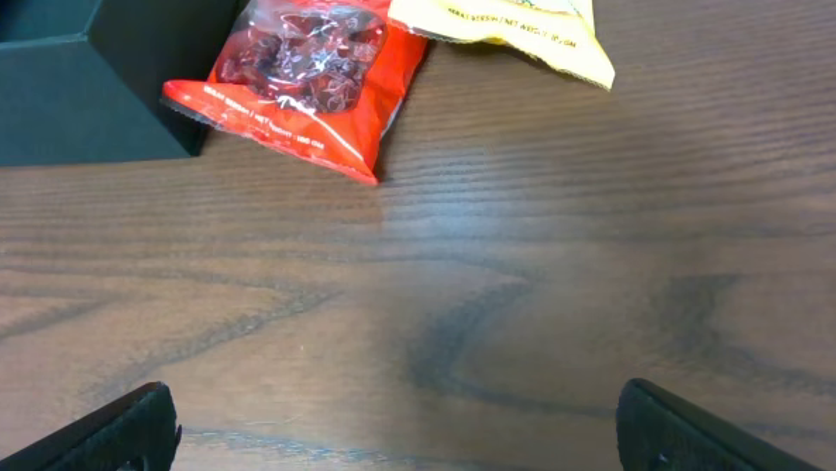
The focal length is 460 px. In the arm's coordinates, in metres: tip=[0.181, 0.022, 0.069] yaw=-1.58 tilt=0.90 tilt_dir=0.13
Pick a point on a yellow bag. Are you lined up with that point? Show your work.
Yellow bag: at (542, 24)
Where the gripper would land if it went straight down: (427, 442)
Gap right in the picture ~ 0.060 m
Gap up in the picture ~ 0.175 m
Picture right, in the arm's axes = (cos(yaw), sin(yaw)) = (cos(-1.58), sin(-1.58)) = (-0.009, -1.000)
Picture up, in the arm's axes = (-sin(yaw), cos(yaw)) = (1.000, -0.009)
Move = gap right * picture right + gap up * picture up = 0.060 * (-0.009, -1.000) + 0.175 * (1.000, -0.009) = (0.174, -0.062) m
Target = tip + move = (0.181, 0.022) + (0.174, -0.062) = (0.355, -0.040) m
Length of the move = sqrt(0.174**2 + (-0.062)**2) = 0.185 m
Lined up (within 0.02 m)? 0.185 >= 0.02, so no
